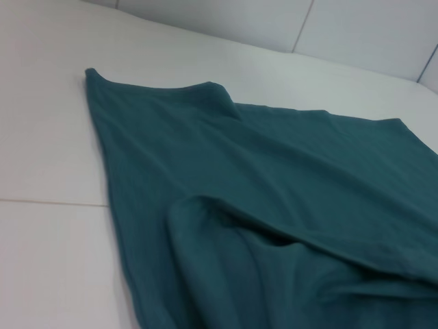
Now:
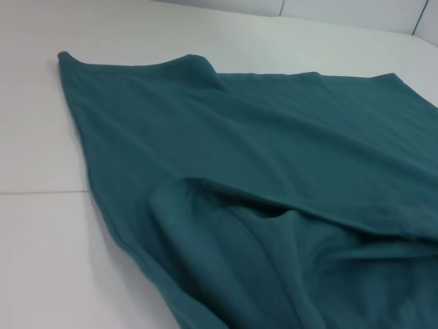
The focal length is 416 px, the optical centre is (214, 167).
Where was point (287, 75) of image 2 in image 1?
[298, 110]
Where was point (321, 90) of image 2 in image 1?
[329, 128]
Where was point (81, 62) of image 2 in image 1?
[106, 79]
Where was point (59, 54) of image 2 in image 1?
[86, 70]
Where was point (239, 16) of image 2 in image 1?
[254, 49]
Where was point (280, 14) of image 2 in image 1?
[293, 51]
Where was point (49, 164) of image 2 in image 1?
[73, 175]
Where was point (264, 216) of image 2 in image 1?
[272, 244]
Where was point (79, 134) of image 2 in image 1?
[102, 149]
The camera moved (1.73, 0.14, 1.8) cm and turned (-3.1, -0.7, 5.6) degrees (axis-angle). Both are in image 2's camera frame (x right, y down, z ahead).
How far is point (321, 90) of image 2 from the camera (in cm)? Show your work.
Match in image 1: (329, 128)
Lens distortion: small
Without the rotation = (329, 128) rotated by (3.1, 0.7, -5.6) degrees = (330, 94)
Parallax in x = 330 - 321 = 9 px, too small to triangulate
Depth ~ 57.4 cm
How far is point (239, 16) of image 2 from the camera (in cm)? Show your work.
Match in image 1: (254, 49)
Lens distortion: small
Without the rotation = (254, 49) rotated by (3.1, 0.7, -5.6) degrees = (247, 20)
Parallax in x = 247 - 239 = 8 px, too small to triangulate
Depth ~ 83.1 cm
